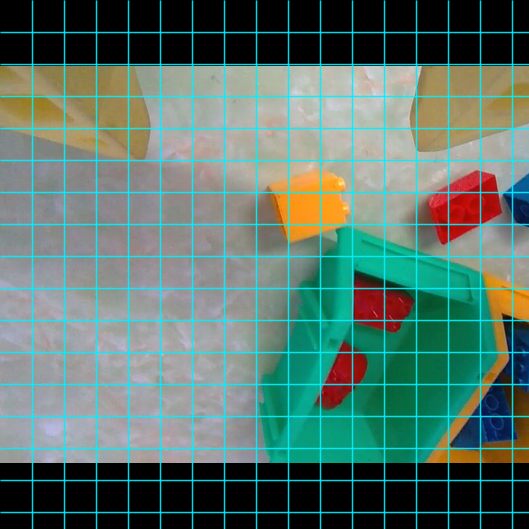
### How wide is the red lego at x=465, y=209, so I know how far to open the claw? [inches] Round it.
2 in

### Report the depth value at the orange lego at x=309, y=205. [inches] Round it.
8 in

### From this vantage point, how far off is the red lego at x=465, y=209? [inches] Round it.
10 in

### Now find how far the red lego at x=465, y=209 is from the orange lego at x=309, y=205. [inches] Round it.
5 in

